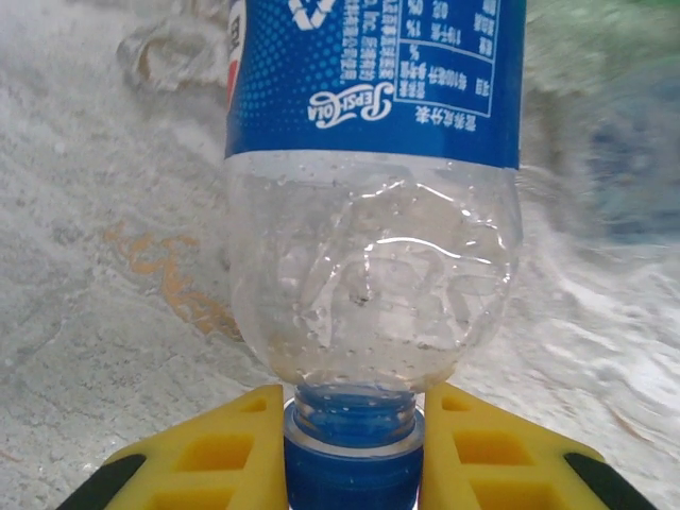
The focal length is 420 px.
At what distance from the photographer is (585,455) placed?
0.062 m

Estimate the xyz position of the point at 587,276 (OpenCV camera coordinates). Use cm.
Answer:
(9.3, 0.8, 15.9)

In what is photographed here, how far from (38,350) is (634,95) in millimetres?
232

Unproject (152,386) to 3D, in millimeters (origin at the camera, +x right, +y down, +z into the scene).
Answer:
(-59, 40, 126)

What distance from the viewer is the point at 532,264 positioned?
6.08 inches

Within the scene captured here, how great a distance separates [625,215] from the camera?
0.537 feet

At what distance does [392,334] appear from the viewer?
0.066m

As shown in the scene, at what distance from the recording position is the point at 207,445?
0.230 ft

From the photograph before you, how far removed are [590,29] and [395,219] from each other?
6.20 inches

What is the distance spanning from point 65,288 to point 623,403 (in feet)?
0.657

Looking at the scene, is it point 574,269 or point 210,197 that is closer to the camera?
point 210,197

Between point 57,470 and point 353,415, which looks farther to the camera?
point 57,470

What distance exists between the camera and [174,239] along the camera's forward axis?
0.129 m

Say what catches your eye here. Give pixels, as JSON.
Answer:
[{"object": "clear Pepsi bottle", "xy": [372, 267]}]

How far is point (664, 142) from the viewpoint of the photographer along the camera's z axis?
0.169m

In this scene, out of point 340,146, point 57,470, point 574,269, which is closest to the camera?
point 340,146

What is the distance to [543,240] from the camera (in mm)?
156

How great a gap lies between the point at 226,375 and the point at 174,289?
3.1cm
